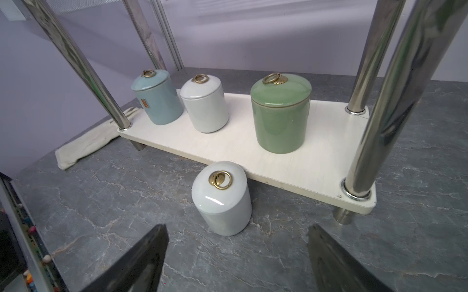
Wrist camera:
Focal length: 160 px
How far apart are the jaw tips and the white glossy ceramic canister at <220, 189>? Measure in centimeters. Reply in plain English. 10.6 centimetres away.
If the end effector travels 6 centimetres straight along where it's pointed, does it stop short of the olive green tea canister at <280, 93>? Yep.
Could you tell me the side and height adjustment to line the gripper up with the olive green tea canister at <280, 93>? Measure in centimeters. Reply in plain English. 5.5 centimetres to the right and 4.7 centimetres up in the end effector's frame.
